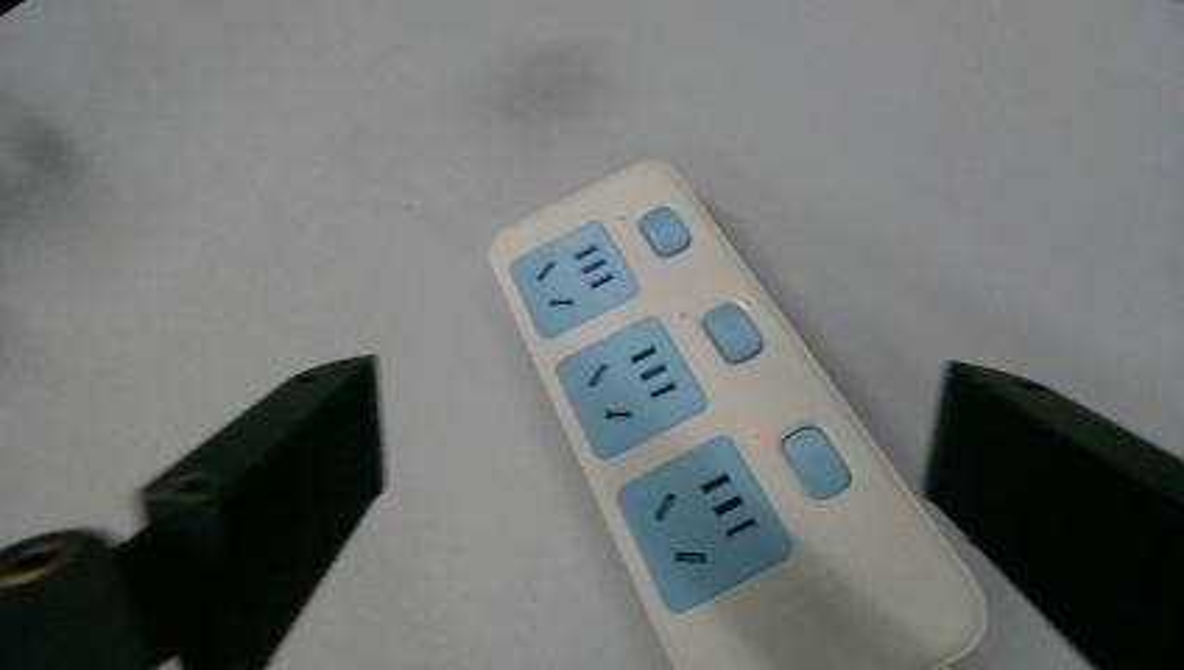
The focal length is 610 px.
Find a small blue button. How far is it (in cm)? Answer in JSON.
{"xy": [730, 325], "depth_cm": 17.3}
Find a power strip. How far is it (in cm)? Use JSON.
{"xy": [800, 573], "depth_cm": 14.2}
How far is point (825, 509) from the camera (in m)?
0.147
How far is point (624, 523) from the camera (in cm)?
15.6
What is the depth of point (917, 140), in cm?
22.2
